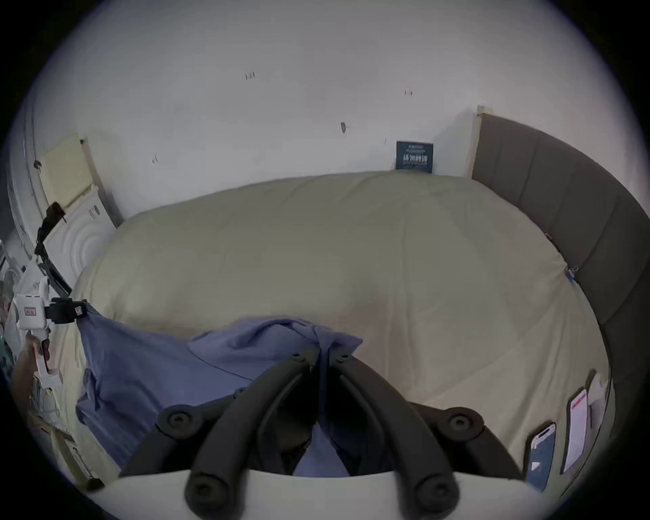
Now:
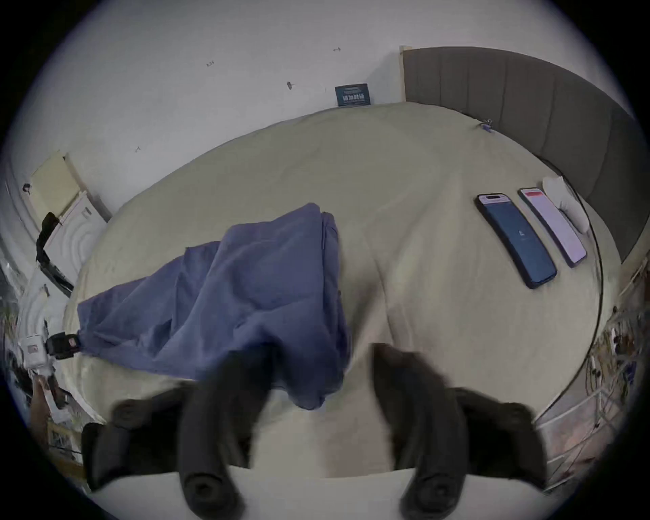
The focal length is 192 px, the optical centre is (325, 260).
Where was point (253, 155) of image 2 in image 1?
[286, 254]
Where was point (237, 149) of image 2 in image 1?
[266, 214]
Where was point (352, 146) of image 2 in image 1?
[437, 317]
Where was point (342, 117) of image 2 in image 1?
[412, 206]
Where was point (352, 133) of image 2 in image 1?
[434, 269]
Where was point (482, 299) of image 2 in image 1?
out of view
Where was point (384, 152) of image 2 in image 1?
[476, 349]
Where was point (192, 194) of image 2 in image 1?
[197, 298]
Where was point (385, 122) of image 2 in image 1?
[471, 244]
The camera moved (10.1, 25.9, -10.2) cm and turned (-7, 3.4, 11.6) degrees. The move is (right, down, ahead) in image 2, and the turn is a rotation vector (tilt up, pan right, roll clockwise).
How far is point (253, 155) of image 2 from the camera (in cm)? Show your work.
Same point in image 1: (286, 254)
Lens distortion: too large to triangulate
Estimated depth ≈ 46.9 cm
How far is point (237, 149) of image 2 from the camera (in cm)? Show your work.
Same point in image 1: (266, 214)
Lens distortion: too large to triangulate
Estimated depth ≈ 58.6 cm
